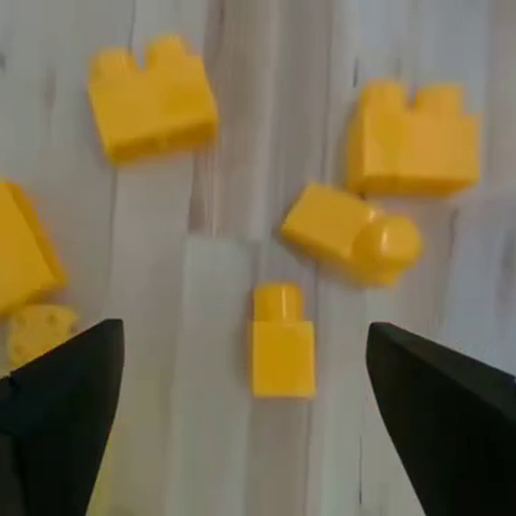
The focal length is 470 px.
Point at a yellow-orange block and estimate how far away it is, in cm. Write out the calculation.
Pixel: (154, 105)
Opposite edges: (95, 112), (208, 85)
Apparent span = sqrt((208 - 95)^2 + (112 - 85)^2) = 116 px
Real span: about 6.2 cm
Distance from the camera = focal length * real span / apparent span = 470 * 6.2 / 116 = 25.1 cm
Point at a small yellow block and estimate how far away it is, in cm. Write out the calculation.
Pixel: (42, 323)
Opposite edges: (8, 344), (72, 309)
Apparent span = sqrt((72 - 8)^2 + (344 - 309)^2) = 73 px
Real span: about 3.7 cm
Distance from the camera = focal length * real span / apparent span = 470 * 3.7 / 73 = 23.8 cm
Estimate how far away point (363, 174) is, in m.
0.248
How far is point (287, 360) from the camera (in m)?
0.237
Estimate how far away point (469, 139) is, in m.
0.250
